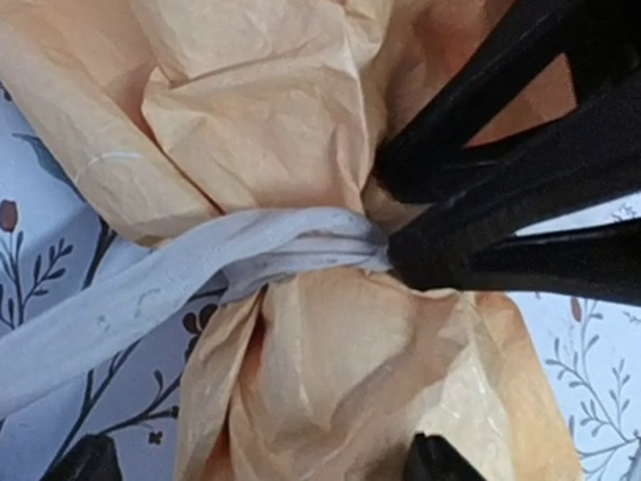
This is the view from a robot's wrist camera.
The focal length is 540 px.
[request] Which lies at a shorter distance from the camera: the point at column 541, row 7 or the point at column 151, row 236?
[reply] point at column 541, row 7
[request] Say the depth of the point at column 258, row 437. Use mm. No need to be exact.
[reply] 105
[request] Depth estimate for the point at column 289, row 425, please. Use mm. No need to be exact.
[reply] 105
[request] What's the distance to the point at column 277, row 319 from the camera position, in mm? No need to be exact.
[reply] 112
[request] how much farther is the point at column 96, row 280 compared to the point at column 271, row 304
Use mm. No need to be exact.
[reply] 26
[request] Tell me how far it is between the point at column 541, row 7 and the point at column 96, row 280. Use mm. No need to be exact.
[reply] 132
[request] Measure the straight-line distance from the point at column 258, row 437 to the point at column 289, row 425. Use mm. No need to be exact.
[reply] 7
